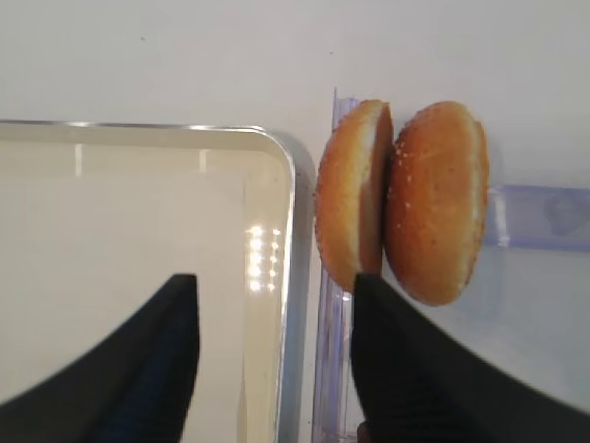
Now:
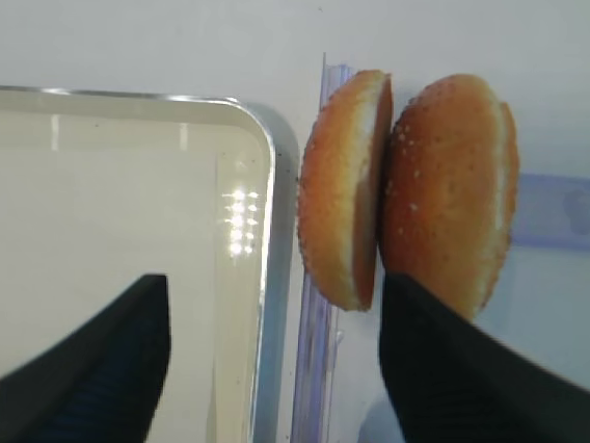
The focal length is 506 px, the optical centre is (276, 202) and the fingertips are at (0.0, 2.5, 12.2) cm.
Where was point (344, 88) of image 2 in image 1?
[350, 114]
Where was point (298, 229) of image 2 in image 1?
[315, 227]
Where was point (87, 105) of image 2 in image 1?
[122, 136]
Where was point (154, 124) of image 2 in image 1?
[186, 151]
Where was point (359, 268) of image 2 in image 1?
[365, 255]
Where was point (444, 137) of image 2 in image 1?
[429, 149]
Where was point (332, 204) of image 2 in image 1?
[341, 202]
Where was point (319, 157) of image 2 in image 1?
[330, 166]
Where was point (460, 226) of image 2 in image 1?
[444, 217]
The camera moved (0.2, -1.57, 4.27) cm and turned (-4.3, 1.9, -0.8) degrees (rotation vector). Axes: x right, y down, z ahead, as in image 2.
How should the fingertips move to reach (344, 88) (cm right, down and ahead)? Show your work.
Match in image 1: (350, 114)
Lens distortion: small, but the point shifts too little to triangulate reliably
Estimated depth ≈ 17.8 cm
Right of the camera = (x - centre x) · depth / focal length = (344 - 276) · 17.8 / 506 = 2.4 cm
Down from the camera = (y - centre y) · depth / focal length = (88 - 202) · 17.8 / 506 = -4.0 cm
From the fingertips = (right, down, depth) - fingertips = (2.4, -4.0, 17.8) - (0.0, 2.5, 12.2) = (2.4, -6.5, 5.6) cm
Is that point where the fingertips would close? no
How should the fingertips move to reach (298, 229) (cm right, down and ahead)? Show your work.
Match in image 1: (315, 227)
Lens distortion: small
Without the rotation = (315, 227) rotated by (4.3, -1.9, 0.8) degrees = (298, 189)
Shift in y = 189 - 229 = -40 px
Pixels from centre = 189 - 202 = -13 px
Depth = (focal length · move down - pixels from centre · move ahead) / shift = (506 · (-1.57) - (-13) · 4.27) / (-40) = (-794.42 - (-55.51)) / (-40) = -738.91 / (-40) = 18.5 cm
Right of the camera = (x - centre x) · depth / focal length = (298 - 276) · 18.5 / 506 = 0.8 cm
Down from the camera = (y - centre y) · depth / focal length = (229 - 202) · 18.5 / 506 = 1.0 cm
From the fingertips = (right, down, depth) - fingertips = (0.8, 1.0, 18.5) - (0.0, 2.5, 12.2) = (0.8, -1.5, 6.3) cm
Is that point where the fingertips would close? no
